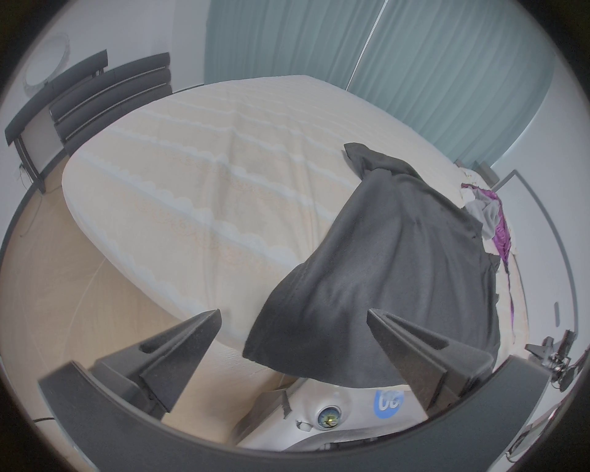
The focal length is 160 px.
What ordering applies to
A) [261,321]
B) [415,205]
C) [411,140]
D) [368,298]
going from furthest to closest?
1. [411,140]
2. [415,205]
3. [368,298]
4. [261,321]

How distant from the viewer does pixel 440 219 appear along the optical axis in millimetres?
270

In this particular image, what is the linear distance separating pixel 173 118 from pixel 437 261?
53.4cm

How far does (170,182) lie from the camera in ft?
0.486

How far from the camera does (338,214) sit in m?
0.187

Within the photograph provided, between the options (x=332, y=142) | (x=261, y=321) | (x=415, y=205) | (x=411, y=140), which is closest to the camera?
(x=261, y=321)

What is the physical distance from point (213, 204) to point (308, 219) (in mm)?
102

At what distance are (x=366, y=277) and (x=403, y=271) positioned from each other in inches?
2.51

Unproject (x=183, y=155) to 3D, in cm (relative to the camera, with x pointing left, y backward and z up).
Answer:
(14.6, -17.2, 10.6)

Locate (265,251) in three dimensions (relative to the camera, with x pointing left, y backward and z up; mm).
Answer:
(27, -144, -14)

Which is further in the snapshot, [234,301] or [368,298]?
[368,298]

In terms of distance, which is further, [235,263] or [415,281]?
[415,281]

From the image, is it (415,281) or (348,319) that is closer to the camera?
(348,319)

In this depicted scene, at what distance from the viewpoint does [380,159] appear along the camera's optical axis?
0.871 ft

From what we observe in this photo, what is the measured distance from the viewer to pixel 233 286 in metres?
0.123

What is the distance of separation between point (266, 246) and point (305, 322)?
0.245 feet

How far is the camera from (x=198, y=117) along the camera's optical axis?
233 millimetres

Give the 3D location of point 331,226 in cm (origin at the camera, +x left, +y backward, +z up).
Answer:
(-4.2, -17.6, 1.1)

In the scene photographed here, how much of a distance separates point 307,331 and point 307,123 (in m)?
0.383

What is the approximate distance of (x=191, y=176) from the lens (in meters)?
0.159

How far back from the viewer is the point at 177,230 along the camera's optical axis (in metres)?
0.128

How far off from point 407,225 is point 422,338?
0.214 m

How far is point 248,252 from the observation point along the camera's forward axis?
0.458 feet
